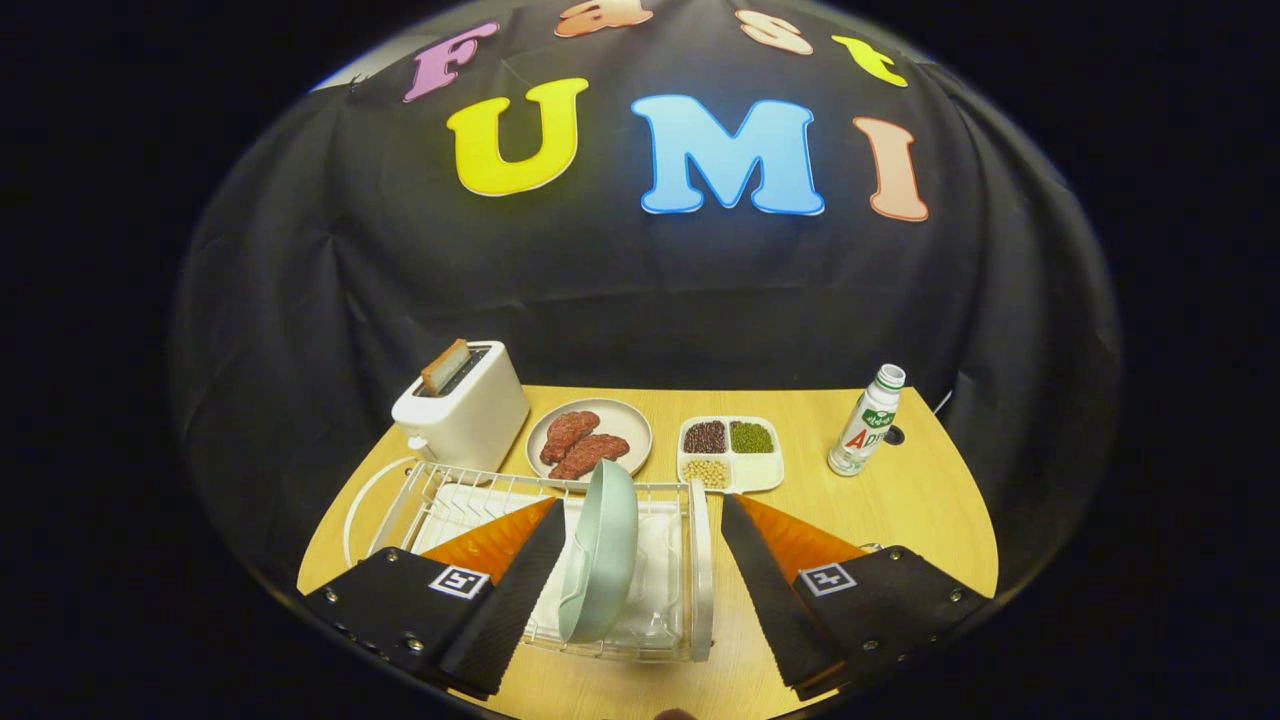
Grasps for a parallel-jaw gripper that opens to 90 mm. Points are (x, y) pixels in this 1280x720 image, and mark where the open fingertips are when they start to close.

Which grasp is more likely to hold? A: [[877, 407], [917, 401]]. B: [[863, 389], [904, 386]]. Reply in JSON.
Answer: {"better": "B", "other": "misses"}

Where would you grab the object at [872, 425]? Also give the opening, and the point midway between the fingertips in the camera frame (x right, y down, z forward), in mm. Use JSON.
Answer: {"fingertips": [[860, 384], [910, 392]], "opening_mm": 77, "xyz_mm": [296, 22, 332]}

